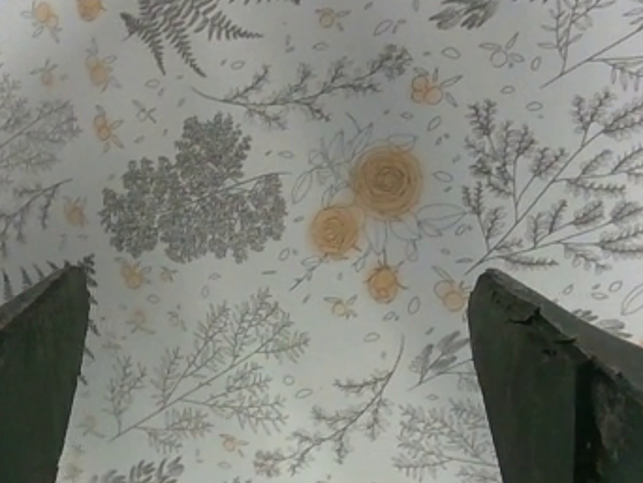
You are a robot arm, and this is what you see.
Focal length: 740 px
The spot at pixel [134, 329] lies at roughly 472 millimeters from the camera.
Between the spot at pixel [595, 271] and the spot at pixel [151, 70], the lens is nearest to the spot at pixel [595, 271].
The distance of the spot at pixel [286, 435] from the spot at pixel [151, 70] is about 233 millimeters.
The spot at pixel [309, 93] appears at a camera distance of 403 millimeters.
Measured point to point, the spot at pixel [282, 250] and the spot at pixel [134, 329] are 121 millimeters apart.
